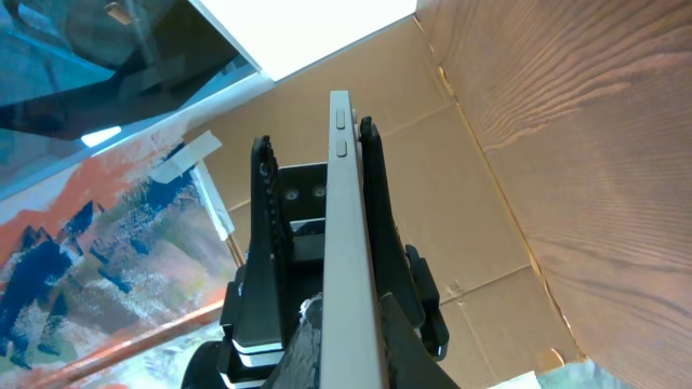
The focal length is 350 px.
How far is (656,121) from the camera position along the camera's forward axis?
28.8cm

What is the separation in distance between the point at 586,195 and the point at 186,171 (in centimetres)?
76.9

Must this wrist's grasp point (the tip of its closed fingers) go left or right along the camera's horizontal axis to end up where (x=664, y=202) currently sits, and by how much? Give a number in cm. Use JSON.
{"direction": "right", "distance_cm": 29.6}

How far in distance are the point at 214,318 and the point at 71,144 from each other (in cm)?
53.5

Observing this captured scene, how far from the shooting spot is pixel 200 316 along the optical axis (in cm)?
80.3

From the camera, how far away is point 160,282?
0.82 metres

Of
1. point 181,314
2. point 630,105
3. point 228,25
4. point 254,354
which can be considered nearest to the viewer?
point 254,354

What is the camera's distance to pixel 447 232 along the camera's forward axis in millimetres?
745

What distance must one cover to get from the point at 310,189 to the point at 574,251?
0.49m

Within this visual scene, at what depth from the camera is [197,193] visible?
80.8cm

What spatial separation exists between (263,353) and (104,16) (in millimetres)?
586

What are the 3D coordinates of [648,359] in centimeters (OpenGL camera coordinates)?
(41.1, -22.4, -46.8)

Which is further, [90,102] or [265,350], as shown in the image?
[90,102]

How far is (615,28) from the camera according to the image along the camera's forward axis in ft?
0.94

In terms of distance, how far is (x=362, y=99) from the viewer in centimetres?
76.9

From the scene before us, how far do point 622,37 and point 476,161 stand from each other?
1.514ft

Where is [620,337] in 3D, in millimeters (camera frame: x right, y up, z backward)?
(411, -215, -515)

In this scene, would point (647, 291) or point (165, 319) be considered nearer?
point (647, 291)

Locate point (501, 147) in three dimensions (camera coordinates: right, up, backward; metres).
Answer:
(0.286, 0.082, -0.631)

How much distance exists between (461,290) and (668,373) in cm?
34.1

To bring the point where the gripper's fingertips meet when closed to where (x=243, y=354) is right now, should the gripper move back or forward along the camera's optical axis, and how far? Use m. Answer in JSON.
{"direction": "forward", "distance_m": 0.031}

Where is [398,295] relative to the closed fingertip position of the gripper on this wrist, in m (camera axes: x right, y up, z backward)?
(0.019, 0.000, -0.025)

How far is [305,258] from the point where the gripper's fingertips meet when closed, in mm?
80

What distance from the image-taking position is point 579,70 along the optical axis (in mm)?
350

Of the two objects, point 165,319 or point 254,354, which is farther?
point 165,319

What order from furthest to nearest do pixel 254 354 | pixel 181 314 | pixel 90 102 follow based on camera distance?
pixel 181 314
pixel 90 102
pixel 254 354

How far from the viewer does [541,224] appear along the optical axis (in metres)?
0.61
